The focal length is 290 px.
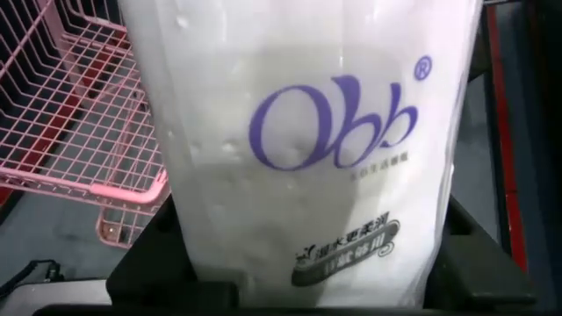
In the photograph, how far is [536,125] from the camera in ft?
4.78

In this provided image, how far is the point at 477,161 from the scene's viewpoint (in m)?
1.42

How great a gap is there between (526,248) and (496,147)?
20.03 inches

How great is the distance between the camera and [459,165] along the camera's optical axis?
54.72 inches

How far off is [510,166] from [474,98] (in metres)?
0.44

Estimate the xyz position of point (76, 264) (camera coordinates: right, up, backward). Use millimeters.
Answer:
(-630, -325, -900)

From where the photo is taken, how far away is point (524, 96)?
1547 millimetres

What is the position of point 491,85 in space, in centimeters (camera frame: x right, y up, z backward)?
(120.4, 42.6, -160.4)

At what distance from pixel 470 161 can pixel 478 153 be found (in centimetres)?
8.1

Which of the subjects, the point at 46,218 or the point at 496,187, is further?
the point at 496,187

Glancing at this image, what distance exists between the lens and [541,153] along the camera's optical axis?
1381 mm

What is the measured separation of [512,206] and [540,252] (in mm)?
198

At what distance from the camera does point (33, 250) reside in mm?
893

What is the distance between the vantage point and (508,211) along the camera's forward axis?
125.2 centimetres

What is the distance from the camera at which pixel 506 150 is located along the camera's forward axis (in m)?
1.39

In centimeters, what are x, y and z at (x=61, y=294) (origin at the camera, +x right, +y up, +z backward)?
(-52.8, -32.5, -70.0)

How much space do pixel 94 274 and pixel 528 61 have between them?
7.829 ft

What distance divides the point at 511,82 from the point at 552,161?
0.51 meters

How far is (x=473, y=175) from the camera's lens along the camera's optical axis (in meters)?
1.38
